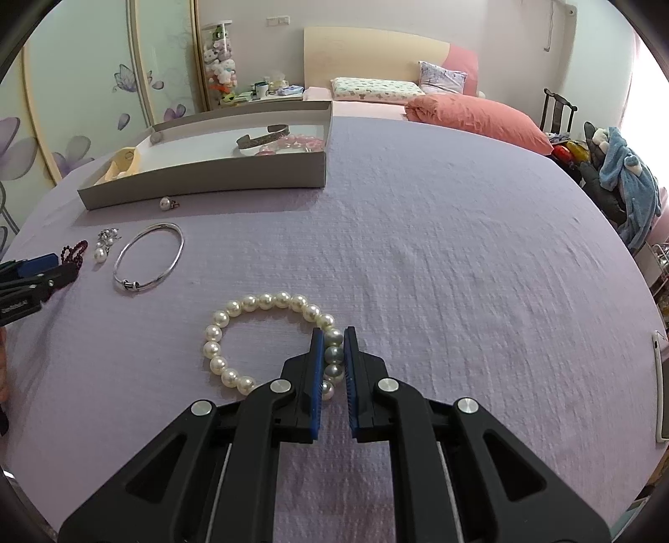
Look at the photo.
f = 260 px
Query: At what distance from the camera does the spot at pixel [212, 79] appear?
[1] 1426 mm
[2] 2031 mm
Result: 1
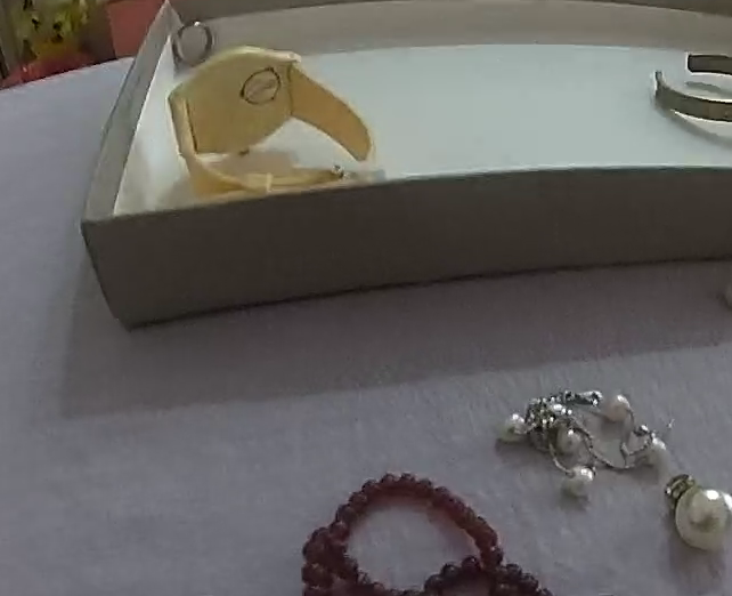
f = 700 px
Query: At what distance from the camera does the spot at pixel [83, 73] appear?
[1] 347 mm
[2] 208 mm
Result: 1
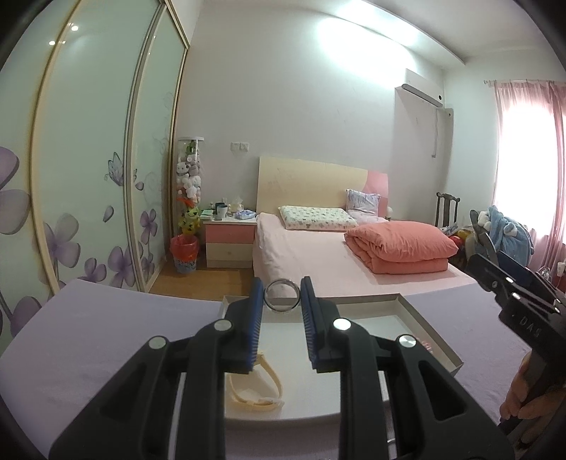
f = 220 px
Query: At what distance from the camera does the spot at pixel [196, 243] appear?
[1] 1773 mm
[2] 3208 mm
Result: 1
